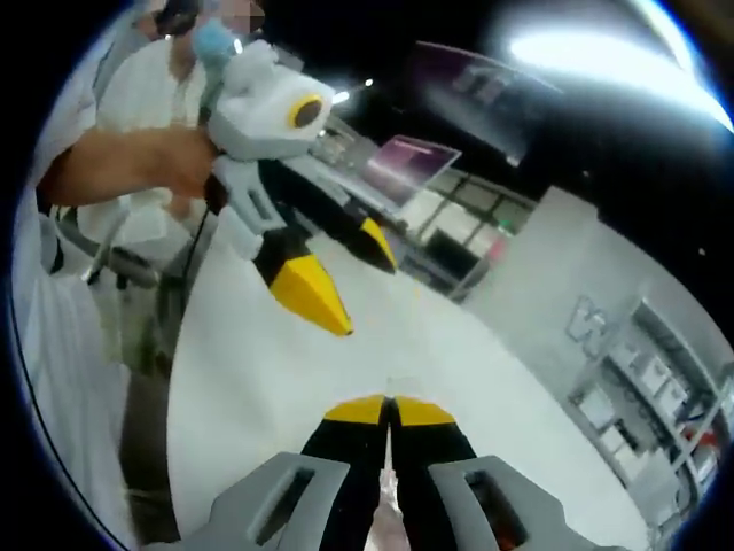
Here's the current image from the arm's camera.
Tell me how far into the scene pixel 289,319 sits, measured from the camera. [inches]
8.5 inches.
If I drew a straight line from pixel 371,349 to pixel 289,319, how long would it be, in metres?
0.100 metres
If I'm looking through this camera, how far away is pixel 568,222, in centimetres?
That's 220.1 centimetres.
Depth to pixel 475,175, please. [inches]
It's 153.9 inches away.
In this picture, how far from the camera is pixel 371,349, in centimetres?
Its depth is about 27.0 centimetres.
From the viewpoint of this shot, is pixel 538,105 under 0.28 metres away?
no
